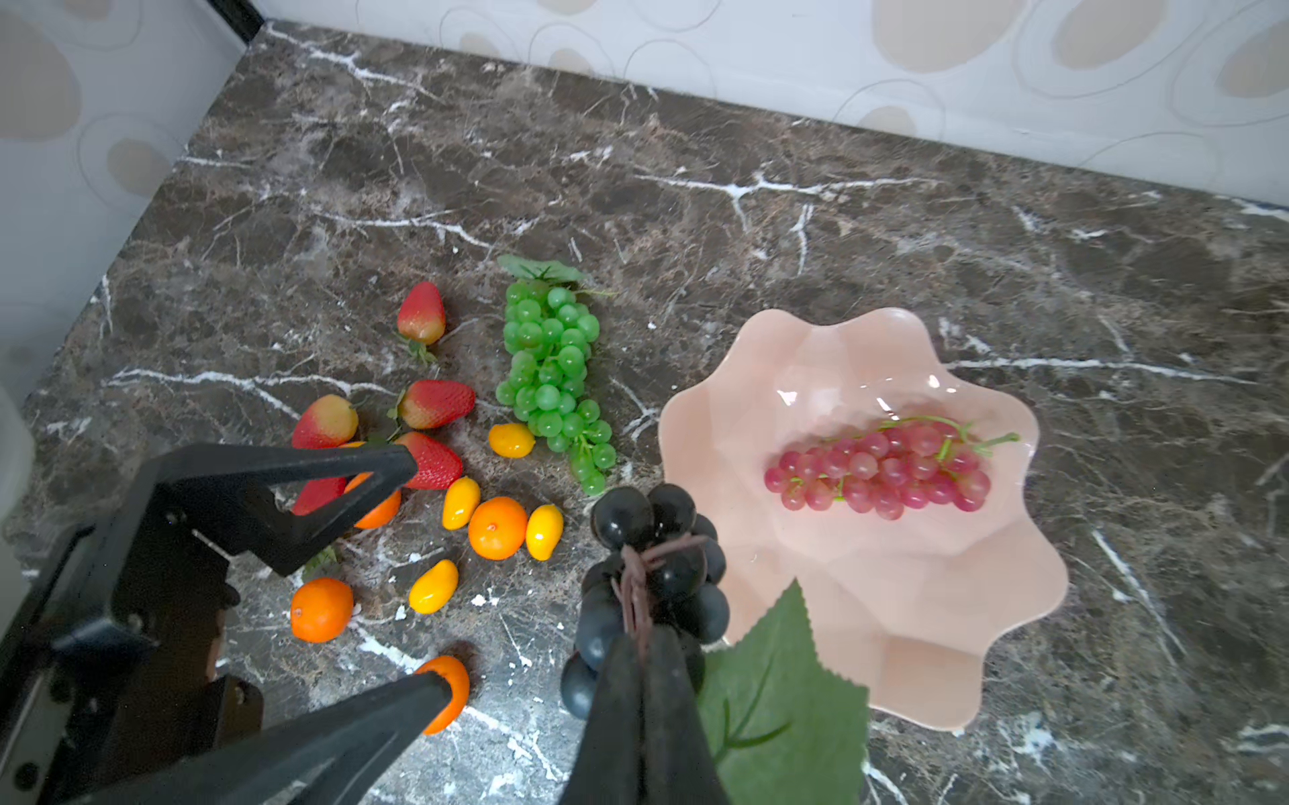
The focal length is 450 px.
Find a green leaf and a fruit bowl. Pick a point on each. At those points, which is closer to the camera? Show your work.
Green leaf: at (530, 270), depth ≈ 38.1 cm
Fruit bowl: at (920, 585), depth ≈ 30.8 cm
Compare the depths: 30.8 < 38.1
Closer to the camera: fruit bowl
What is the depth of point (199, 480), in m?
0.167
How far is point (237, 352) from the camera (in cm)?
42.9
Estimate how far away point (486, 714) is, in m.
0.331
